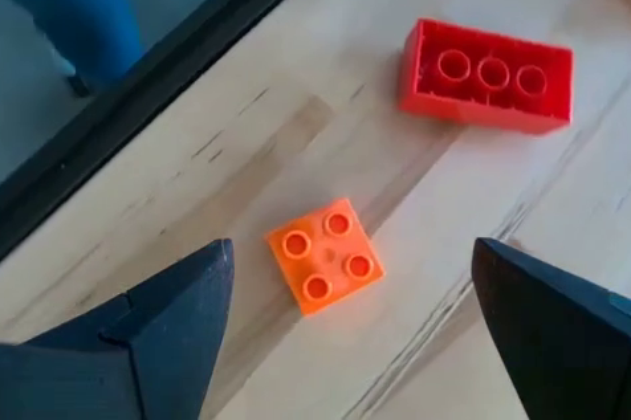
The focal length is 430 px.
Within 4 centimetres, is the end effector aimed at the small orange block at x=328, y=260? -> yes
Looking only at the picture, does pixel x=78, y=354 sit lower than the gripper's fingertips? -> Yes.
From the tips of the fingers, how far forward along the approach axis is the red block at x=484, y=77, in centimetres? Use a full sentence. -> Only counting the approach direction, the red block at x=484, y=77 is forward of the fingertip plane by 7.9 centimetres.
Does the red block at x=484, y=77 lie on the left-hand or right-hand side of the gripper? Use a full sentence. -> Compared with the jaws, the red block at x=484, y=77 is off to the right.
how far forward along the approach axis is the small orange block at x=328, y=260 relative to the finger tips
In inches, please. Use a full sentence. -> Depth-wise, along the approach, the small orange block at x=328, y=260 lies in front of the fingers by 1.3 inches.
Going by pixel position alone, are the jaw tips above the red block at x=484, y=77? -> No.
